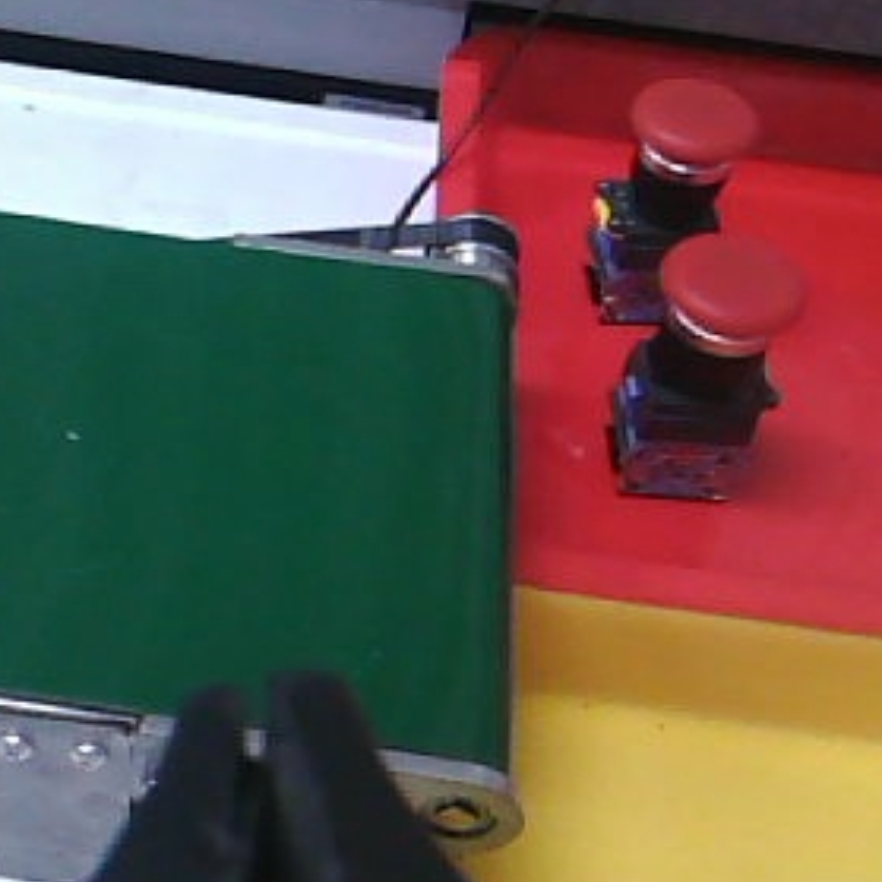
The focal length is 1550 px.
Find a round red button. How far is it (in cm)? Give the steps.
Pixel: (697, 124)
Edge pixels: (630, 123), (757, 123)
Size in the image = 757 - 630 = 127 px
True size ≈ 3.7 cm
Depth = focal length * true size / size in the image = 1550 * 3.7 / 127 = 45.2 cm
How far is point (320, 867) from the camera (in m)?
0.087
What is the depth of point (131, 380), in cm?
38.4
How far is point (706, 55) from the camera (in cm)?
55.1
